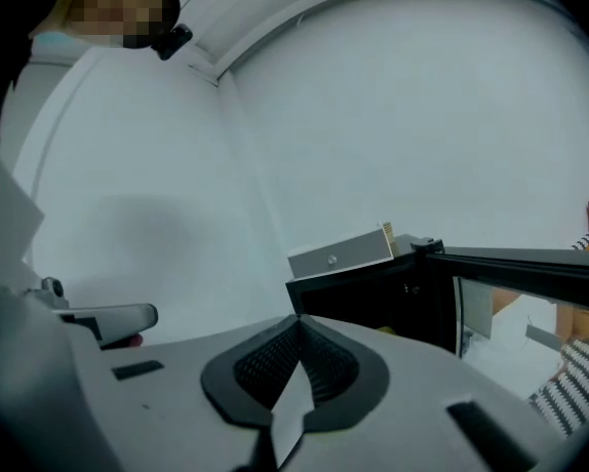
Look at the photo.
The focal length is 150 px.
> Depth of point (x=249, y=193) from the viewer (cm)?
83.3 cm.
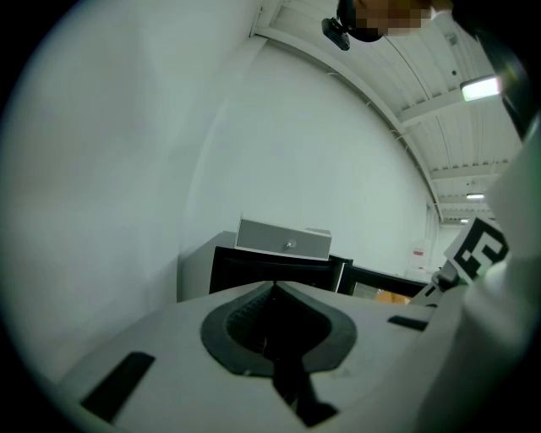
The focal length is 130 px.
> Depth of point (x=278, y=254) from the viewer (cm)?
27.7 cm.
